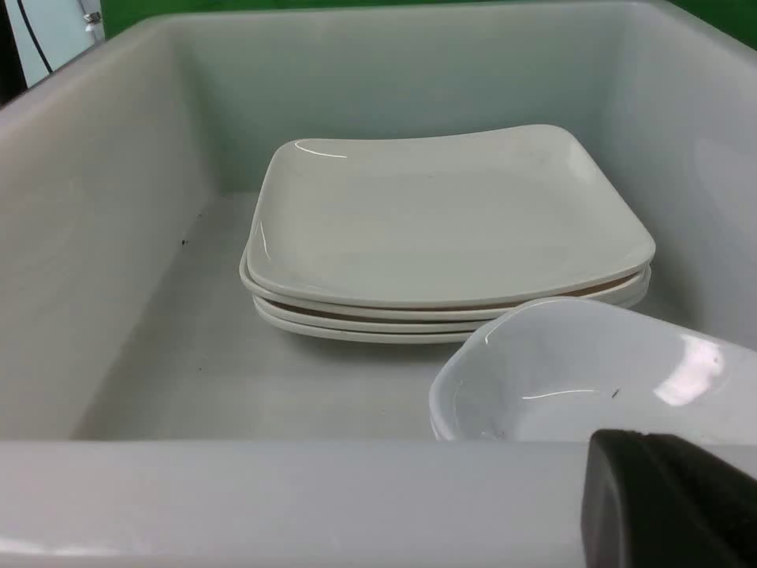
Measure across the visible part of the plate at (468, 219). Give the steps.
Physical span ≈ 22.6 cm
Opposite edges: (251, 231), (628, 208)
Span in pixels = √((628 - 251)² + (231 - 208)²) = 378 px
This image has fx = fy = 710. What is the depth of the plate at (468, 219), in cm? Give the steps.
Depth = focal length × physical span / span in pixels = 710 × 22.6 / 378 = 42.4 cm
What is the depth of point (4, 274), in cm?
30.6
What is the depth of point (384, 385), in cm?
37.0
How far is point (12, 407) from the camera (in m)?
0.30
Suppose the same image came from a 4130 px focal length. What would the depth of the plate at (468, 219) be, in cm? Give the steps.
Depth = focal length × physical span / span in pixels = 4130 × 22.6 / 378 = 246.9 cm
